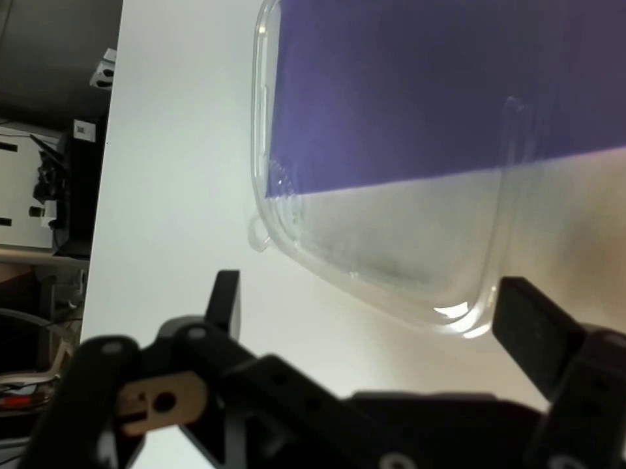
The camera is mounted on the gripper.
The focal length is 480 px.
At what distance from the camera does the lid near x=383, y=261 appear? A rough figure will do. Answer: Roughly 232 mm.
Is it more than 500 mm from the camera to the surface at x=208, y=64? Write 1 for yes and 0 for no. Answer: 0
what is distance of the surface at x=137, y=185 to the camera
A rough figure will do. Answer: Roughly 488 mm.
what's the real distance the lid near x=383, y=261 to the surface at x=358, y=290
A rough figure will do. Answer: Roughly 21 mm.
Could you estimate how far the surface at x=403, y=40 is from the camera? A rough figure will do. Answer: Roughly 233 mm.
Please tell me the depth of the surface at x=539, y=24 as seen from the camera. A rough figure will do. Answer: Roughly 185 mm.
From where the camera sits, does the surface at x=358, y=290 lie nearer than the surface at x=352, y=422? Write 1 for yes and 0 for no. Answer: 0
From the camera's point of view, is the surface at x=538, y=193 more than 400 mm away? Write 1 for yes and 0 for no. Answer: 0
